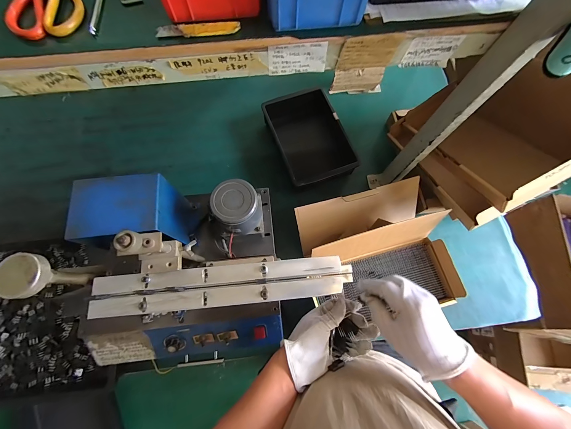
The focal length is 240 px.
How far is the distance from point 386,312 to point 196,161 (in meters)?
0.697

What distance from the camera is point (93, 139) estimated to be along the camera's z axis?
32.56 inches

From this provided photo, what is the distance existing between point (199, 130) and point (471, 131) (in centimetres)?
80.5

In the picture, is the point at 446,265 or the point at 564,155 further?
the point at 446,265

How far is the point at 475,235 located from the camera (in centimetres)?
70.6

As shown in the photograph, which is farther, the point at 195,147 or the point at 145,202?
the point at 195,147

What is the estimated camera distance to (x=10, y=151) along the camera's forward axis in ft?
2.678

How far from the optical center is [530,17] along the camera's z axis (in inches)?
12.35

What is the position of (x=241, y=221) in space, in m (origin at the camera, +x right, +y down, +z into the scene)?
(-0.069, 0.012, 0.383)

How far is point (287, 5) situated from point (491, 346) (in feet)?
5.033

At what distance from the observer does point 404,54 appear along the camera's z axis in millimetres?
366

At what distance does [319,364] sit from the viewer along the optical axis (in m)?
0.363

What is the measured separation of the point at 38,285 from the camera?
27.1 cm

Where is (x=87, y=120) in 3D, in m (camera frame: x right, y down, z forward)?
(-0.695, -0.328, 0.855)

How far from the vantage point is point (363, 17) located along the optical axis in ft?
1.078

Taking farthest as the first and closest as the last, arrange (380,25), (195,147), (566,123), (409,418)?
(195,147)
(566,123)
(380,25)
(409,418)

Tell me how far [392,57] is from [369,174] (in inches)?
16.41

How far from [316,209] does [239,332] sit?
317 millimetres

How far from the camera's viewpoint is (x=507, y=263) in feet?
2.260

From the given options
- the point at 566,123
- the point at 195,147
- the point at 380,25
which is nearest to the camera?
the point at 380,25

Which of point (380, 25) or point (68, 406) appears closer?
point (380, 25)

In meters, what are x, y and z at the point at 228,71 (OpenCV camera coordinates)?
(-0.085, -0.211, 0.359)

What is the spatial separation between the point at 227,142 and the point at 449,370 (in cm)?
77.2
